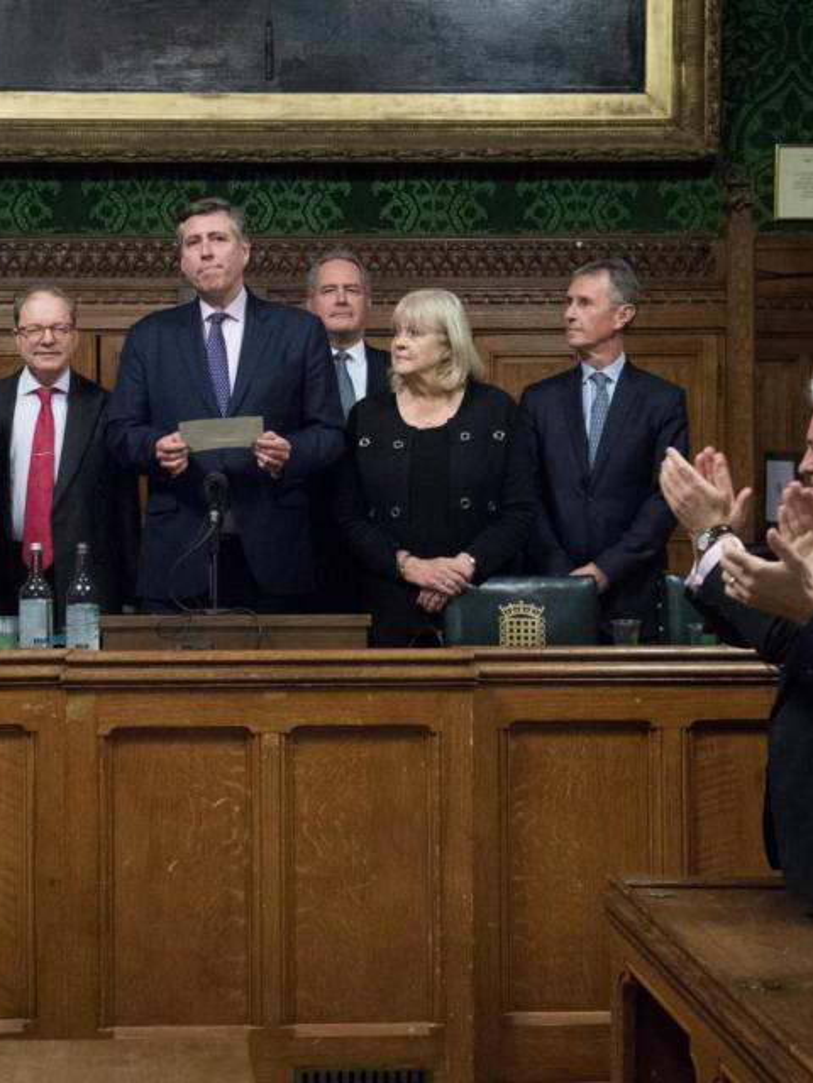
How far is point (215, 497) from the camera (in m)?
4.73
